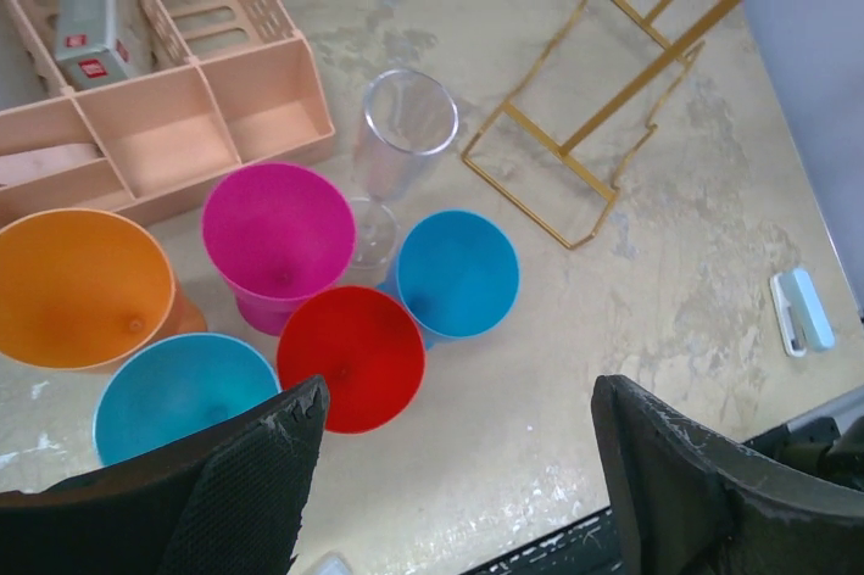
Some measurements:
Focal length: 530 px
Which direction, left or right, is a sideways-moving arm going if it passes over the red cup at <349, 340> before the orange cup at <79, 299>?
left
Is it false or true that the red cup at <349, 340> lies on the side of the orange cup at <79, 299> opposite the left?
true
